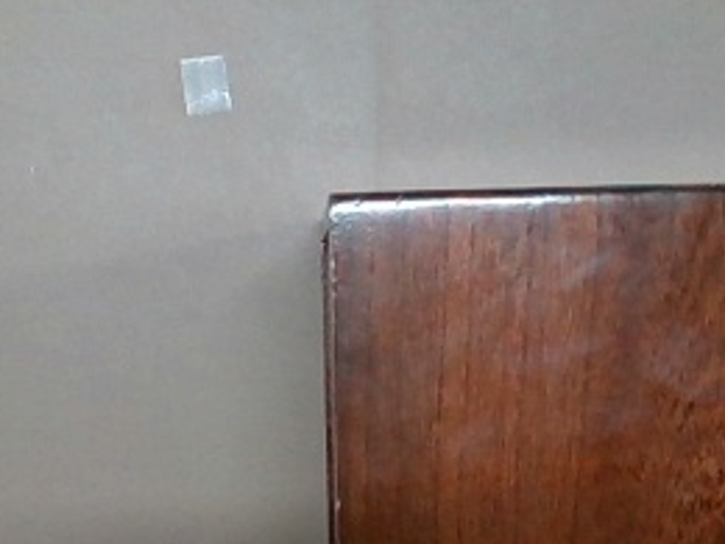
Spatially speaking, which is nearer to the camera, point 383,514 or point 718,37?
point 383,514

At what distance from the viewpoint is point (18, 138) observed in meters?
0.590

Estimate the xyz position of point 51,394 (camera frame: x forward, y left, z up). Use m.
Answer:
(0.590, 0.174, -0.068)

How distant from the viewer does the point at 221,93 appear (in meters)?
0.598

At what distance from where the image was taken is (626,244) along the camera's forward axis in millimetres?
401

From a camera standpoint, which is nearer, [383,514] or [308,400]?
[383,514]

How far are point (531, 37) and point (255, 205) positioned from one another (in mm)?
173

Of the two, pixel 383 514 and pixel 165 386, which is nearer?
pixel 383 514

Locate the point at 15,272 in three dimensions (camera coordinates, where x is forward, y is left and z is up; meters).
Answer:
(0.589, 0.192, 0.000)

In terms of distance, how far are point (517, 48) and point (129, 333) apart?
0.260m

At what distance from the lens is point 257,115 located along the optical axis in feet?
1.966

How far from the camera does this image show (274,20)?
60.0 centimetres

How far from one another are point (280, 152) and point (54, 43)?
13.4 cm

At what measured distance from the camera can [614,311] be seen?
0.401 metres

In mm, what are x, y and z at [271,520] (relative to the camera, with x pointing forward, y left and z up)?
(597, 52, -140)

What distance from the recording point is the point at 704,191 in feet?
1.327

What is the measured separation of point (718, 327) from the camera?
0.403 metres

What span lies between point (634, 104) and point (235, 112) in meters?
0.215

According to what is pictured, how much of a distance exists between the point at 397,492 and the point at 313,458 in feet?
0.690

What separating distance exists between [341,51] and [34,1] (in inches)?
6.55

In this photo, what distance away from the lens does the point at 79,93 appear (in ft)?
1.944
